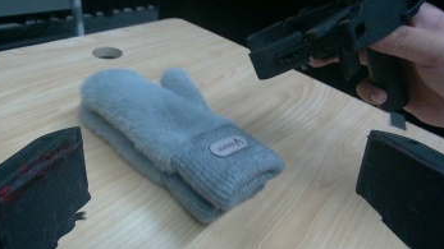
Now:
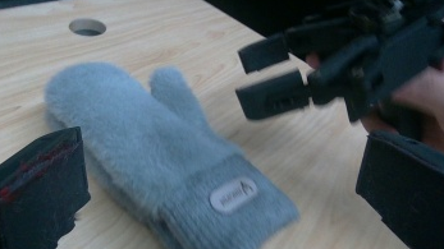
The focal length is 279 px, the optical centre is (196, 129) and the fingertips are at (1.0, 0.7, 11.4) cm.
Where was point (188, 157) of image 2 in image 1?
[193, 124]
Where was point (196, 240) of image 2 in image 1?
[200, 175]
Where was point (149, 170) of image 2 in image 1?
[162, 135]
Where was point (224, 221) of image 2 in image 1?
[221, 161]
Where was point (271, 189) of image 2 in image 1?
[259, 145]
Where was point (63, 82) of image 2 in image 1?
[95, 80]
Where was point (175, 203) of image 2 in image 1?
[184, 153]
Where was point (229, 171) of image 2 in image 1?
[225, 133]
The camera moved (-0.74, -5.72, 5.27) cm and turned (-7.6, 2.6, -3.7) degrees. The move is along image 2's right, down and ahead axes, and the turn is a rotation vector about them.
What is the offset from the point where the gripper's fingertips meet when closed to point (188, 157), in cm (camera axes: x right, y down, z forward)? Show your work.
Same point in image 1: (193, 124)
Lens distortion: small
Corrected for the turn = (193, 124) rotated by (7.6, -2.6, 3.7) degrees = (182, 86)
Shift in y = 86 − 157 = -71 px
Pixels from centre = 86 − 129 = -43 px
Depth = (focal length × move down − pixels from centre × move ahead) ÷ shift = (279 × (-5.72) − (-43) × 5.27) ÷ (-71) = (-1595.88 − (-226.61)) ÷ (-71) = -1369.27 ÷ (-71) = 19.3 cm
Right of the camera = (x − centre x) × depth ÷ focal length = (188 − 196) × 19.3 ÷ 279 = -0.6 cm
Down from the camera = (y − centre y) × depth ÷ focal length = (157 − 129) × 19.3 ÷ 279 = 1.9 cm
Offset = (right, down, depth) − fingertips = (-0.6, 1.9, 19.3) − (1.0, 0.7, 11.4) = (-1.6, 1.2, 7.9) cm
Between the fingers? no
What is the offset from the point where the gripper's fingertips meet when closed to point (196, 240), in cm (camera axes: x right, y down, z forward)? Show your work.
Same point in image 1: (200, 175)
Lens distortion: small
Corrected for the turn = (200, 175) rotated by (7.6, -2.6, 3.7) degrees = (186, 137)
Shift in y = 137 − 240 = -103 px
Pixels from centre = 137 − 129 = 8 px
Depth = (focal length × move down − pixels from centre × move ahead) ÷ shift = (279 × (-5.72) − 8 × 5.27) ÷ (-103) = (-1595.88 − 42.16) ÷ (-103) = -1638.04 ÷ (-103) = 15.9 cm
Right of the camera = (x − centre x) × depth ÷ focal length = (196 − 196) × 15.9 ÷ 279 = 0.0 cm
Down from the camera = (y − centre y) × depth ÷ focal length = (240 − 129) × 15.9 ÷ 279 = 6.3 cm
Offset = (right, down, depth) − fingertips = (0.0, 6.3, 15.9) − (1.0, 0.7, 11.4) = (-1.0, 5.6, 4.5) cm
Between the fingers? no
